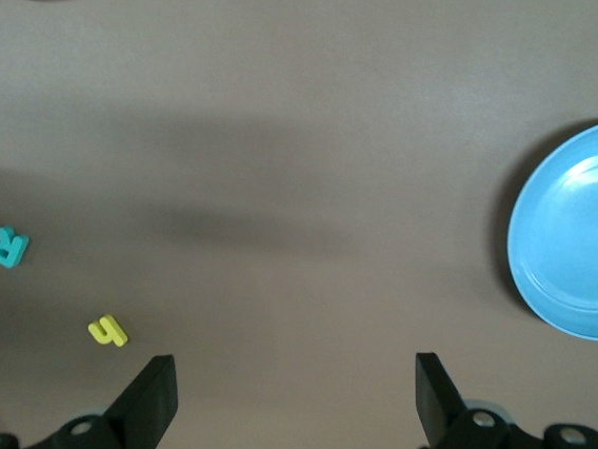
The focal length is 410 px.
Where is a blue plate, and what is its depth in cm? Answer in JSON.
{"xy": [584, 219], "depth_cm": 36.1}
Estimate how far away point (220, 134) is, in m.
0.359
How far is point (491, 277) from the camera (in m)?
0.381
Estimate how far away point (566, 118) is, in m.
0.348
